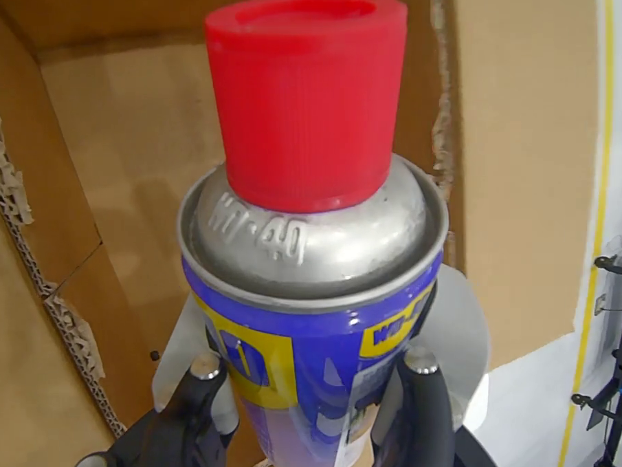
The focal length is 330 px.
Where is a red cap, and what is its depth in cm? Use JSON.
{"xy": [304, 71], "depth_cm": 4.9}
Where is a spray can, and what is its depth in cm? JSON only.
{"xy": [313, 240], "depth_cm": 6.4}
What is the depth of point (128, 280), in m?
0.280
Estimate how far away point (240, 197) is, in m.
0.069
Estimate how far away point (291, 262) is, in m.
0.064
